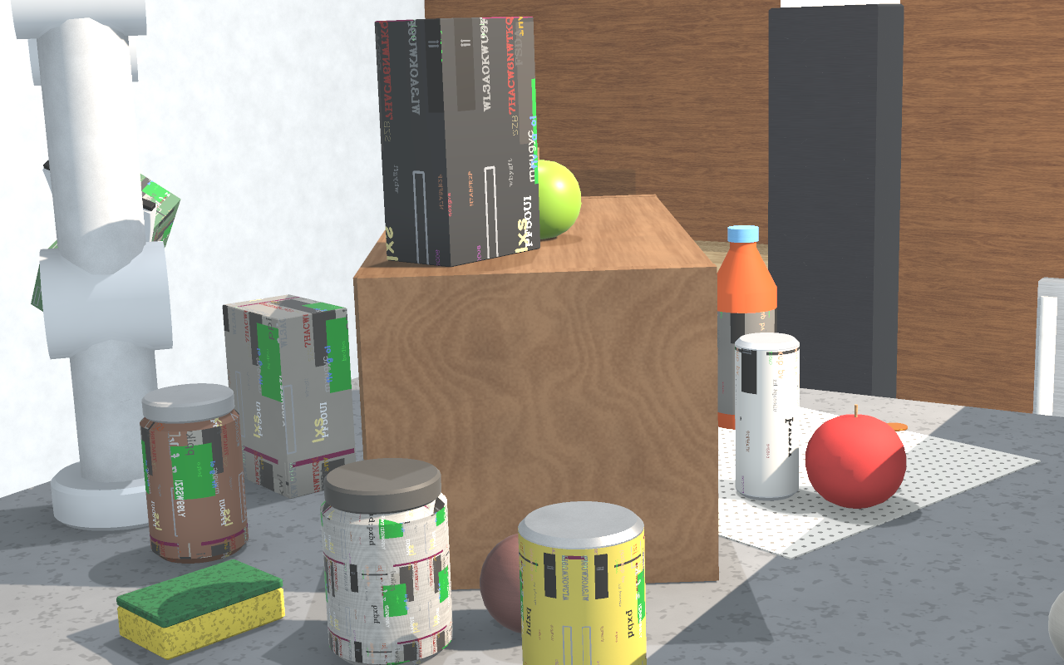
Seen from the camera, the can seen at (766, 416) lies at a depth of 1188 mm.
In this photo, of the sponge seen at (200, 608) and the box seen at (290, 390), the more distant one is the box.
The distance between the camera and point (470, 166) comes out to 1032 mm.
